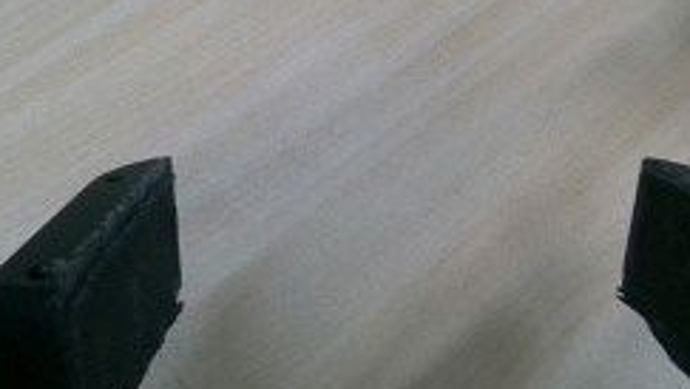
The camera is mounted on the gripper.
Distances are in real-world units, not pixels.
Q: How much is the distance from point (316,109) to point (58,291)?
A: roughly 84 millimetres
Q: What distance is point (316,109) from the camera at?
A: Approximately 138 millimetres.
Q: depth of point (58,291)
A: Close to 63 millimetres.
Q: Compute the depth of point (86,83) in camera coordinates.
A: It's roughly 139 millimetres from the lens.
